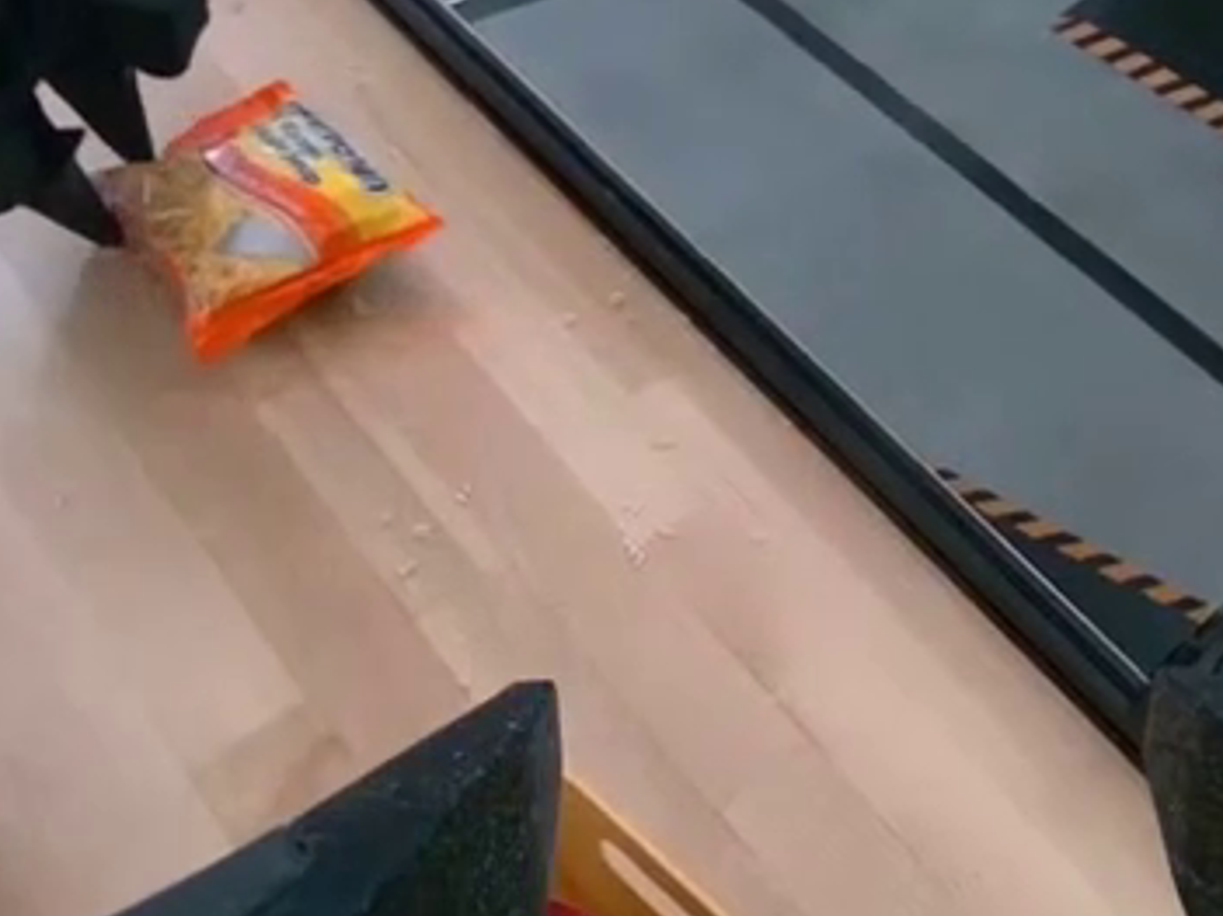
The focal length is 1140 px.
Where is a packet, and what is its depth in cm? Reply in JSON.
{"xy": [280, 203], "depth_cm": 48.5}
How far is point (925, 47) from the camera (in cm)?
220.9
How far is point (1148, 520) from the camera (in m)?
1.64
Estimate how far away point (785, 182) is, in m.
1.93
